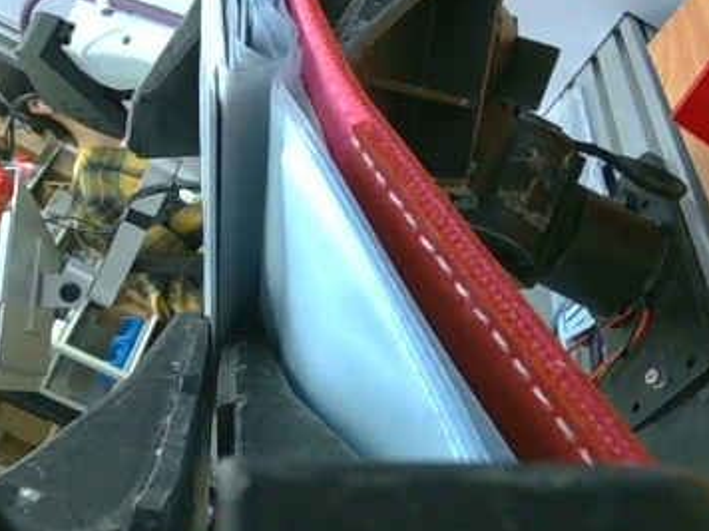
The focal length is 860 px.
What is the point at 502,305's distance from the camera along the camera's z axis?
0.287ft

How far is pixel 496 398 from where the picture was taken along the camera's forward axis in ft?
0.278

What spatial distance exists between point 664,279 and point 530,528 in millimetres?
492

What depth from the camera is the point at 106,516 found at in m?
0.063

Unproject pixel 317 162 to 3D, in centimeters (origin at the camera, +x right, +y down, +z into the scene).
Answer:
(-0.5, -1.3, 10.4)

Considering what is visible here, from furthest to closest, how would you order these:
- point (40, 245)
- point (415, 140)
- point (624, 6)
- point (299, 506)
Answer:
point (40, 245) → point (624, 6) → point (415, 140) → point (299, 506)

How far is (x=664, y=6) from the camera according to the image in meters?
0.723

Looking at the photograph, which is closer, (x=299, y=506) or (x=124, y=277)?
(x=299, y=506)

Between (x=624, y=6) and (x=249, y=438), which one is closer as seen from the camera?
(x=249, y=438)

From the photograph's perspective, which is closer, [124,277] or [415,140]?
[415,140]

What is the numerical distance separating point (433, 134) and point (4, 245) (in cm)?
57.0

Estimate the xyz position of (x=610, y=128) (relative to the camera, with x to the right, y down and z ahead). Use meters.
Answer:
(0.191, -0.105, 0.670)

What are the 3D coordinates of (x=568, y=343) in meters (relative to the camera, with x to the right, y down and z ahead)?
(0.134, 0.049, 0.565)

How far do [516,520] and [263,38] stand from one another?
93mm

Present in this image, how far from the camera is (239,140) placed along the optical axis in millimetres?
114

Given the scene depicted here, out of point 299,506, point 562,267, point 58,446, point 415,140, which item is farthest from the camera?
point 562,267

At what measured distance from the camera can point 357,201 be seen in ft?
0.340

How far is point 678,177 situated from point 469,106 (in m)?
0.331

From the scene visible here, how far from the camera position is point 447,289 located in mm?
91

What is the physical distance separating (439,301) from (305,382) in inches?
1.04

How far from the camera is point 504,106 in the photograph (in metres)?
0.387

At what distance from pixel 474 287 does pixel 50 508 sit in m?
0.046

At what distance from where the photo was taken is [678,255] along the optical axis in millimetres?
498
